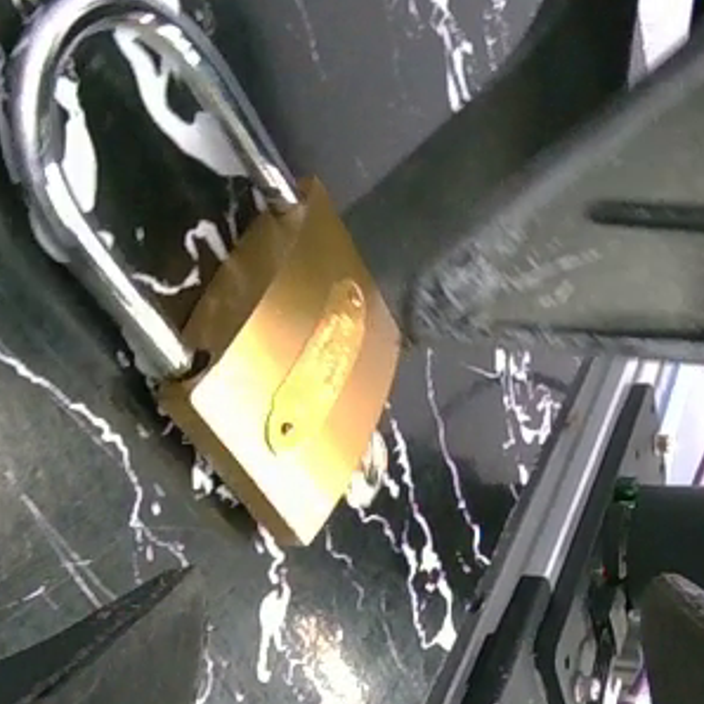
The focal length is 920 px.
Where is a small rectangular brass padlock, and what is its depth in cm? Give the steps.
Position in the image: (277, 374)
Edges: (36, 15), (362, 464)
Size in the image = √((362 - 36)² + (464 - 15)²) = 555 px
Physical size ≈ 11.1 cm
Depth = focal length · physical size / size in the image = 920 · 11.1 / 555 = 18.4 cm
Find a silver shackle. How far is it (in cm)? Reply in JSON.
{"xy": [100, 8], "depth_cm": 15.5}
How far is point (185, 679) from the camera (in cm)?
14.0
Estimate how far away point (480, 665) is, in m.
0.34
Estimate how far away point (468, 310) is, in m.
0.15
